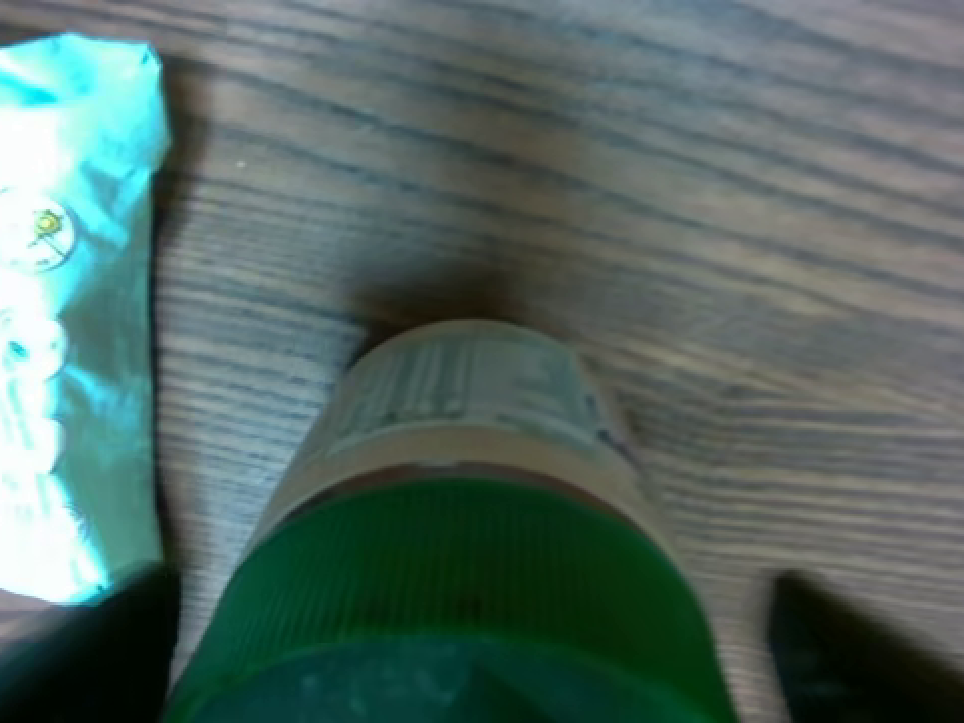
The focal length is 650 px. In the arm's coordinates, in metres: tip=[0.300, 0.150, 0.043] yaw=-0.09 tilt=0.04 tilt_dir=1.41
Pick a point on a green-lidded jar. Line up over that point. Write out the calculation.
Green-lidded jar: at (458, 591)
Where the gripper would land: (478, 431)
Gap right in the image: about -0.001 m
Gap up in the image: about 0.027 m, ignoring height (the point only appears below the landing spot because of the viewpoint)
Image right, in the arm's axes = (cos(yaw), sin(yaw)) = (cos(-0.09), sin(-0.09)) = (0.996, -0.090)
Image up, in the arm's axes = (-sin(yaw), cos(yaw)) = (0.090, 0.996)
Move = gap right * image right + gap up * image up = -0.001 * (0.996, -0.090) + 0.027 * (0.090, 0.996) = (0.001, 0.027) m
Goal = tip + move = (0.300, 0.150) + (0.001, 0.027) = (0.301, 0.177) m
Distance to move = sqrt(0.001^2 + 0.027^2) = 0.027 m
Already lined up (within 0.02 m)? 0.027 >= 0.02, so no
